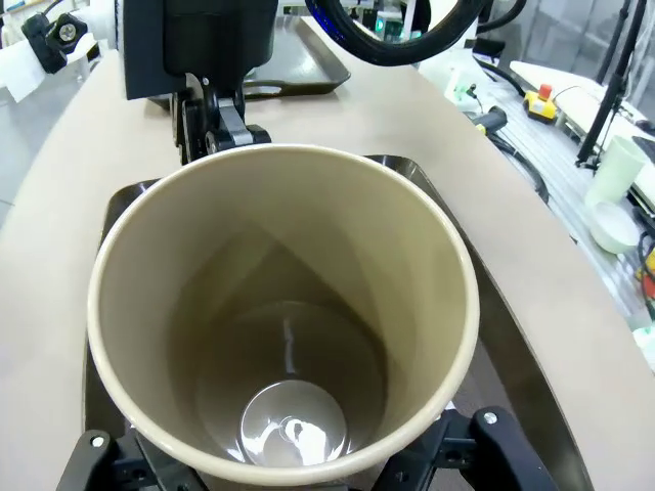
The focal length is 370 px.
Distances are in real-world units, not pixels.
Estimate the distance that separates the point at column 338, row 354 and the point at column 282, row 282. No need to be exact. Tell me briefly.
Answer:
My estimate is 0.04 m.
Which is at less depth: the point at column 95, row 99 or the point at column 430, row 354? Tell me briefly.
Answer:
The point at column 430, row 354, I think.
What's the length of the vector from the point at column 95, row 99 to the point at column 430, row 354? No need to be exact. Tell me briefly.
Answer:
It comes to 0.60 m.
Say the depth of the point at column 282, row 282. No need to be exact. Tell me briefly.
Answer:
Somewhere near 0.16 m.
What's the range from the camera to the point at column 136, row 30? No need to be exact. Tell me briefly.
Answer:
It's 0.13 m away.
How far away does the point at column 180, row 220 sit from the point where this was shot? No need to be exact. Tell me briefly.
Answer:
Its depth is about 0.11 m.
Please report the distance between the lens and the point at column 437, row 93. No need to be exact. Tell me briefly.
Answer:
Close to 0.53 m.
